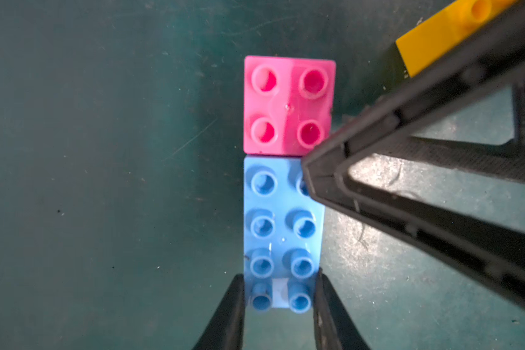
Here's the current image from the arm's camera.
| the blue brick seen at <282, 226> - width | 3.2 cm. |
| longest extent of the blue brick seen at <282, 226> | 6.3 cm. |
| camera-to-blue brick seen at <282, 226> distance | 8.6 cm. |
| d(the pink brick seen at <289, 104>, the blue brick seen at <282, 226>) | 4.6 cm. |
